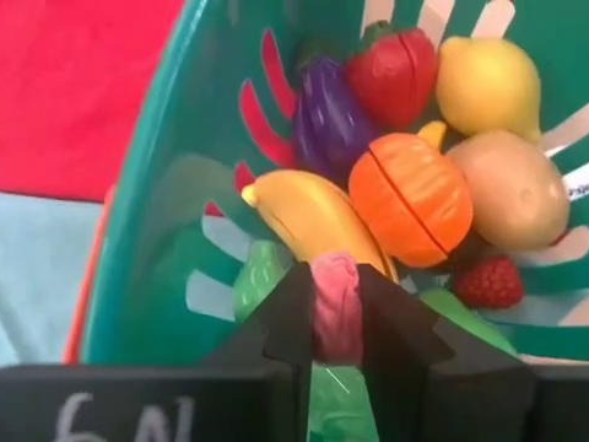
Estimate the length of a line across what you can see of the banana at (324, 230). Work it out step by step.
True size ≈ 3.1 cm
Edge pixels: (296, 257), (351, 206)
Size in the image = √((351 - 296)² + (257 - 206)²) = 75 px
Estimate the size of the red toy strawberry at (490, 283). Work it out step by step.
True size ≈ 2.6 cm
Edge pixels: (456, 295), (518, 275)
Size in the image = √((518 - 456)² + (295 - 275)²) = 65 px
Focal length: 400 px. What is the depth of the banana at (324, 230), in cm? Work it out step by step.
Depth = focal length × true size / size in the image = 400 × 3.1 / 75 = 16.5 cm
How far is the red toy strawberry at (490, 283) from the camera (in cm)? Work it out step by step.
Depth = focal length × true size / size in the image = 400 × 2.6 / 65 = 16.0 cm
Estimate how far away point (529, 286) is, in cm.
17.2
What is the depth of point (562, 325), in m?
0.160
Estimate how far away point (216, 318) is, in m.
0.152
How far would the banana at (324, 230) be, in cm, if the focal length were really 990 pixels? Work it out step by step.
Depth = focal length × true size / size in the image = 990 × 3.1 / 75 = 40.9 cm
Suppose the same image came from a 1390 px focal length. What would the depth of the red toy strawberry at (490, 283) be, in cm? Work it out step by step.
Depth = focal length × true size / size in the image = 1390 × 2.6 / 65 = 55.6 cm
